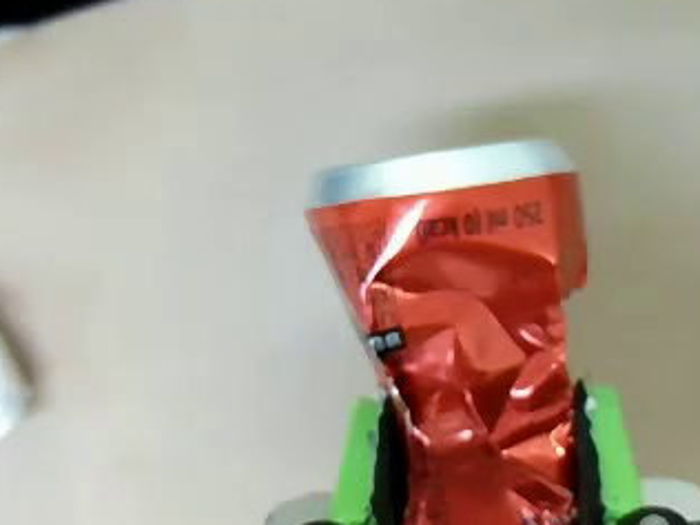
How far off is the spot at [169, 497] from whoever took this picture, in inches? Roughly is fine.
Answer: Roughly 10 inches
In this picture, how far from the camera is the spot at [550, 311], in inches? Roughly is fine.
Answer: Roughly 5 inches
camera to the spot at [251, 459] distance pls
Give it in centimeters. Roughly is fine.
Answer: Roughly 24 centimeters
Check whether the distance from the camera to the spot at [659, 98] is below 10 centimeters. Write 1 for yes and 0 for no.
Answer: 0
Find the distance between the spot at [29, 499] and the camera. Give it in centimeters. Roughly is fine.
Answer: Roughly 27 centimeters
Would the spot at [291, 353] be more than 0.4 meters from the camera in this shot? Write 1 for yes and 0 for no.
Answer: 0
